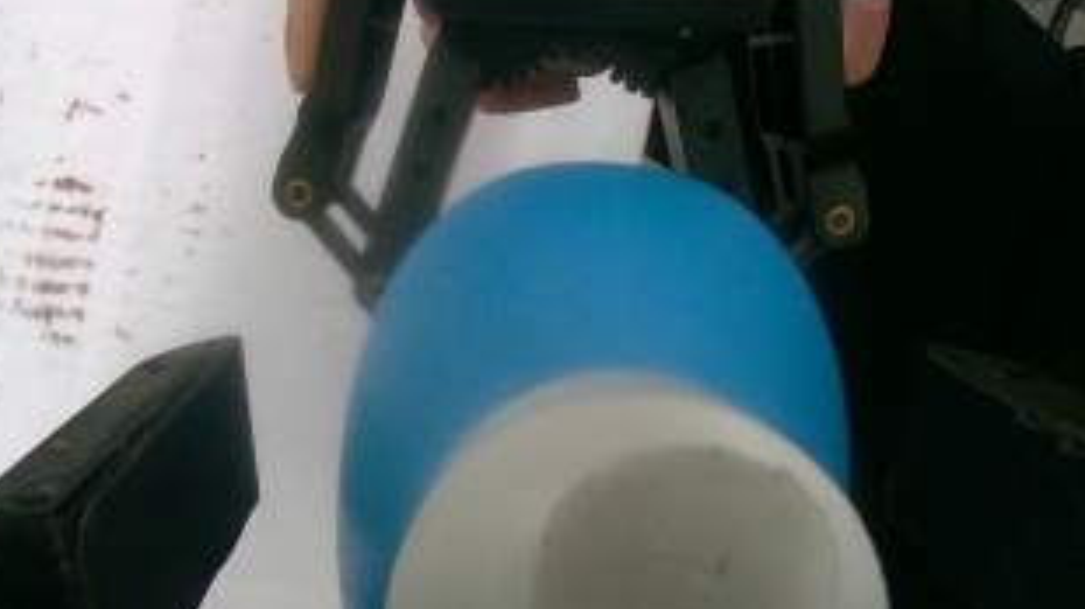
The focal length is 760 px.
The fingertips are 22.6 centimeters off the table.
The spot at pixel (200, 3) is 0.0 centimeters above the table.
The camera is 33.9 centimeters above the table.
